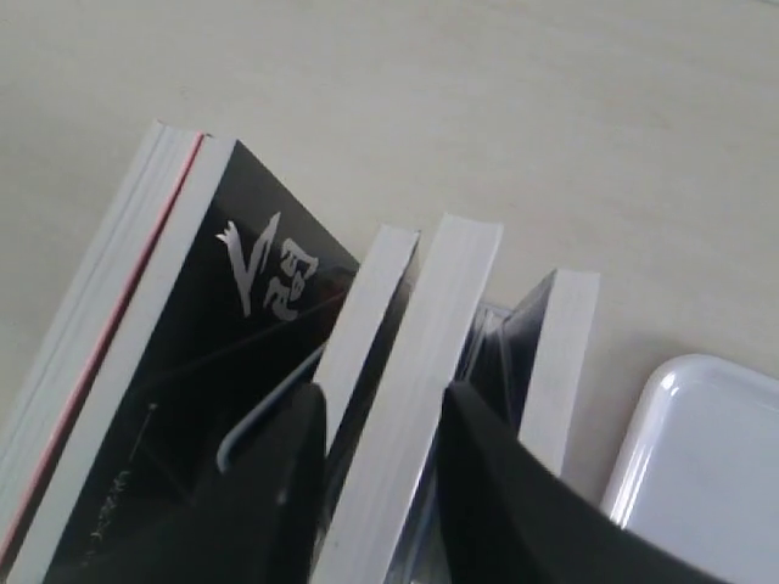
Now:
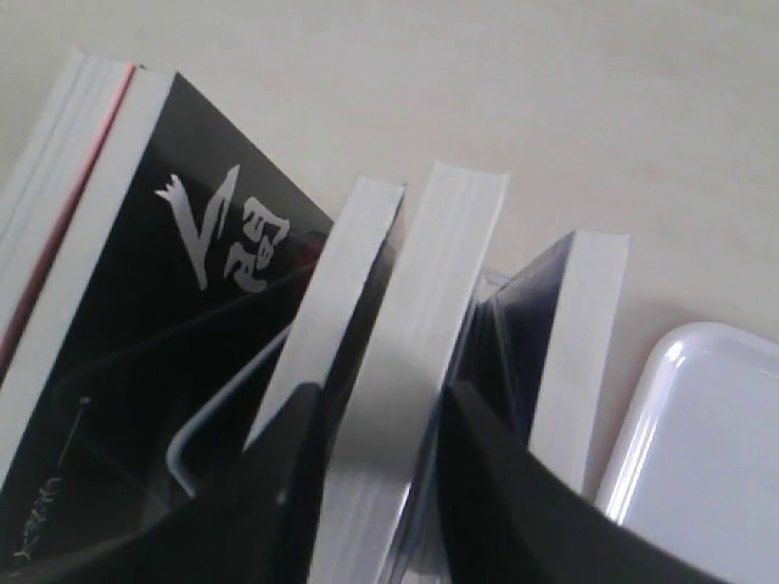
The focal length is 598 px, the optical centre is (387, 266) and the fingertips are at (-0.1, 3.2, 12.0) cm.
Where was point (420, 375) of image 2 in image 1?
[428, 393]
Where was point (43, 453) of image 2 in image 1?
[118, 449]
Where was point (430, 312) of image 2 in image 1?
[437, 339]
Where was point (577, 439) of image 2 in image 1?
[555, 448]
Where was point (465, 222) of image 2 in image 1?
[467, 262]
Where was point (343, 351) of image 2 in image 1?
[365, 372]
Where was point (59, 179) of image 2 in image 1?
[140, 225]
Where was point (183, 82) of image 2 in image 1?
[241, 147]
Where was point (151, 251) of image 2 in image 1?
[208, 286]
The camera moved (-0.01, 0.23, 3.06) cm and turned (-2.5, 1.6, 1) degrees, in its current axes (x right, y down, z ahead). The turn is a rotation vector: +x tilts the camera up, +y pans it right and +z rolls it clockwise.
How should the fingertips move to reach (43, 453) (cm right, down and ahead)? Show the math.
In image 1: (118, 449)
Lens distortion: small
Corrected for the turn = (118, 449) rotated by (2.5, -1.6, -1) degrees = (104, 428)
Shift in x = 104 - 43 = 61 px
Pixels from centre = 104 - 387 = -283 px
Depth = (focal length * move right - pixels from centre * move ahead) / shift = (598 * (-0.01) - (-283) * 3.06) / 61 = (-5.98 - (-865.98)) / 61 = 860 / 61 = 14.1 cm
Right of the camera ~ -8.0 cm
Down from the camera ~ 4.3 cm
From the fingertips = (right, down, depth) - fingertips = (-8.0, 4.3, 14.1) - (-0.1, 3.2, 12.0) = (-7.9, 1.1, 2.1) cm
Would the fingertips close on that exact spot? no
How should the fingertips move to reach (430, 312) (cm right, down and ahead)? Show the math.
In image 1: (437, 339)
Lens distortion: small
Corrected for the turn = (437, 339) rotated by (2.5, -1.6, -1) degrees = (421, 312)
Shift in x = 421 - 430 = -9 px, too small to triangulate
Depth by eye ~ 12.7 cm
Right of the camera = (x - centre x) * depth / focal length = (430 - 387) * 12.7 / 598 = 0.9 cm
Down from the camera = (y - centre y) * depth / focal length = (312 - 266) * 12.7 / 598 = 1.0 cm
From the fingertips = (right, down, depth) - fingertips = (0.9, 1.0, 12.7) - (-0.1, 3.2, 12.0) = (1.0, -2.2, 0.7) cm
Would the fingertips close on that exact spot? no
